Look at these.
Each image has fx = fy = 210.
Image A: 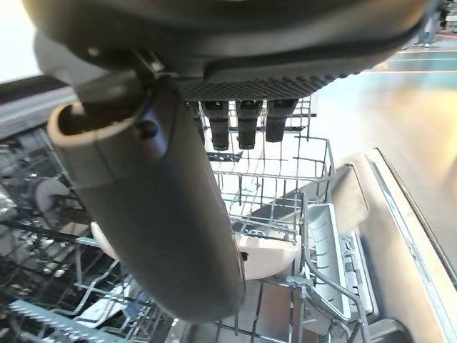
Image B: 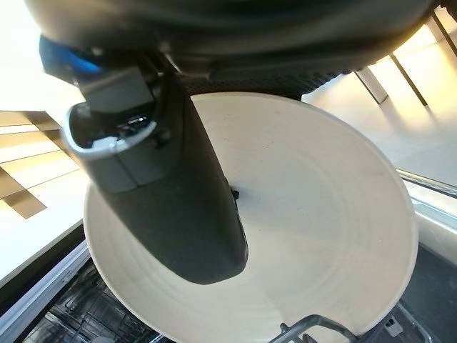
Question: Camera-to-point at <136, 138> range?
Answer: roughly 50 mm

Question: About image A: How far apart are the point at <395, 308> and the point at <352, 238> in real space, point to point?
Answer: roughly 116 mm

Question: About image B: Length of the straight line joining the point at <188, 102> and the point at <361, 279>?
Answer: roughly 166 mm

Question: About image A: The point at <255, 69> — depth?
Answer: roughly 62 mm

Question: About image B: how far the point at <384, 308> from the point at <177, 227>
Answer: roughly 152 mm

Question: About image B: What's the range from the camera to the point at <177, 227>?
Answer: roughly 65 mm

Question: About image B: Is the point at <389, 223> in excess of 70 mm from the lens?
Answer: yep

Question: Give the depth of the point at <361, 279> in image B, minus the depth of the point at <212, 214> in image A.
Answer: 78 mm

